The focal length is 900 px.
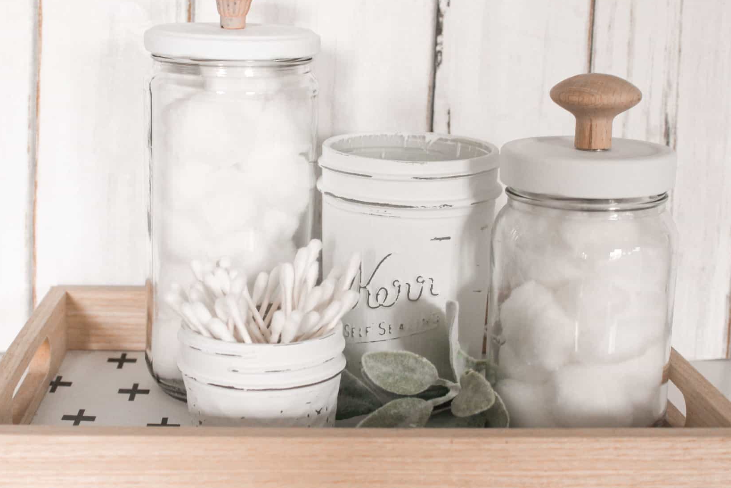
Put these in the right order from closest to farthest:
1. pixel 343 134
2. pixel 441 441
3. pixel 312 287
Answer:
1. pixel 441 441
2. pixel 312 287
3. pixel 343 134

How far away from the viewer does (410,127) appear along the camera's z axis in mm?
739

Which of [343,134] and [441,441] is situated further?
[343,134]

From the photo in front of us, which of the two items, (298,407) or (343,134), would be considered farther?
(343,134)

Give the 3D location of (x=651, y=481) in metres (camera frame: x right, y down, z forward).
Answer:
(0.15, 0.12, 0.47)

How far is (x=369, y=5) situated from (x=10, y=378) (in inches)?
15.4

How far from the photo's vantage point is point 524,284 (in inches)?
20.9

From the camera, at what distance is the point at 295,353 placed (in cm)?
50

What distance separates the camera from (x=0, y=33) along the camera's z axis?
2.29 ft

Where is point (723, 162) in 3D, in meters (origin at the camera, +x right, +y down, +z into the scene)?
(0.30, -0.07, 0.76)

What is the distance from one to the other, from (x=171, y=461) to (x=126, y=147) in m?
0.34

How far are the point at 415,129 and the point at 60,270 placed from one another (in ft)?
1.04

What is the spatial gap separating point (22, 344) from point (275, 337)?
0.20m

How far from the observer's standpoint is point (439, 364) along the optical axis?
1.96 ft

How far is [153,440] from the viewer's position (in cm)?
45

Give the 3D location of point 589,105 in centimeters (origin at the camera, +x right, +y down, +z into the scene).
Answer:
(12, -8, 50)

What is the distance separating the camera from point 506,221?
1.80ft

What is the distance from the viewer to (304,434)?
46 centimetres

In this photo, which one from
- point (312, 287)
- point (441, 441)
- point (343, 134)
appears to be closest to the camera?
point (441, 441)

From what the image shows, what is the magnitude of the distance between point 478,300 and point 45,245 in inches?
14.4

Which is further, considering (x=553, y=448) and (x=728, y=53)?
(x=728, y=53)

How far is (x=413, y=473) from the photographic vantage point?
0.46 meters

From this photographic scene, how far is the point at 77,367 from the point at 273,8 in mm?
320
